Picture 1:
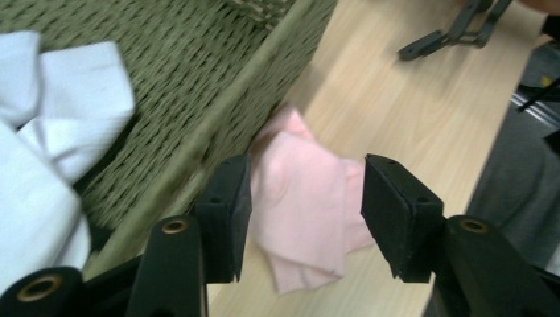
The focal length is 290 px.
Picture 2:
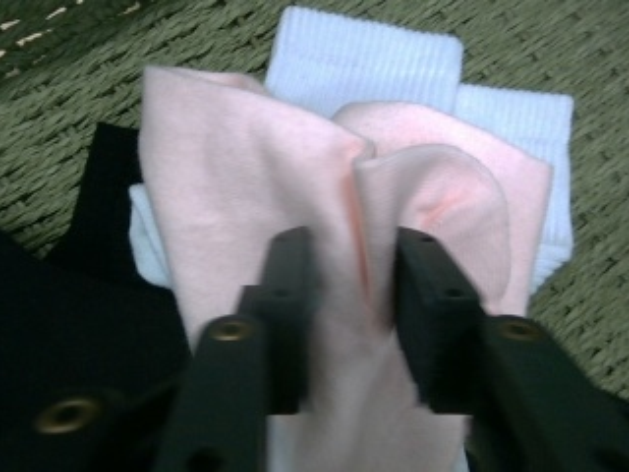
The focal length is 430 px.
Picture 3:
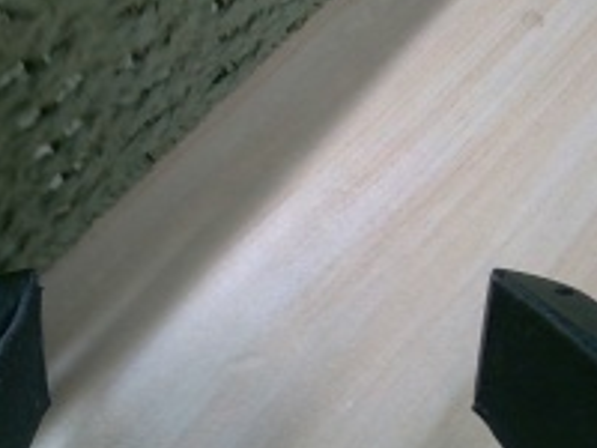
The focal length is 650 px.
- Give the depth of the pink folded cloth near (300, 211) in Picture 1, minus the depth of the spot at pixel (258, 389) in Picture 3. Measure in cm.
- 9.3 centimeters
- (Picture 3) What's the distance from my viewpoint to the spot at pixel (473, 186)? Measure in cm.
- around 17.5 centimeters
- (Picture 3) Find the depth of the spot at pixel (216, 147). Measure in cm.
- around 16.3 centimeters
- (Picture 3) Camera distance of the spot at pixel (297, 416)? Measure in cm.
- around 14.2 centimeters
